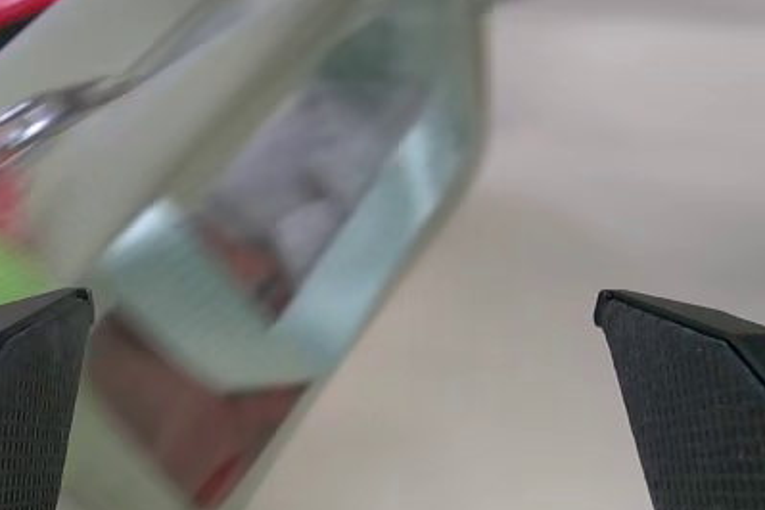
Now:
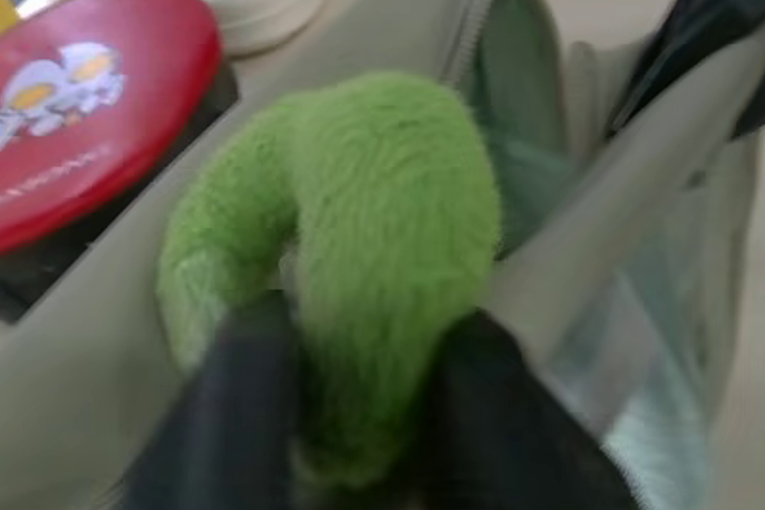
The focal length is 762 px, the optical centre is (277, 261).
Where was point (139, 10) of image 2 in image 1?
out of view
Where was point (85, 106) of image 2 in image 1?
out of view
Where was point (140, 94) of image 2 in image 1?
out of view
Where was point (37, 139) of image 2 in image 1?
out of view
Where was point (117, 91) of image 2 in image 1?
out of view
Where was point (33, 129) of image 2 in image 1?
out of view
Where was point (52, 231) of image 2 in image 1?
out of view
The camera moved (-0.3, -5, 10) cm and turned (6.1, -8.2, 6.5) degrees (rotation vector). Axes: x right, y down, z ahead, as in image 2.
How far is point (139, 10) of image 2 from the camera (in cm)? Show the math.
Match in image 1: out of view, so can't triangulate
Depth by eye ≈ 40.4 cm
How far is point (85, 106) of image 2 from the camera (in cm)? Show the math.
Match in image 1: out of view, so can't triangulate
Depth by eye ≈ 35.3 cm
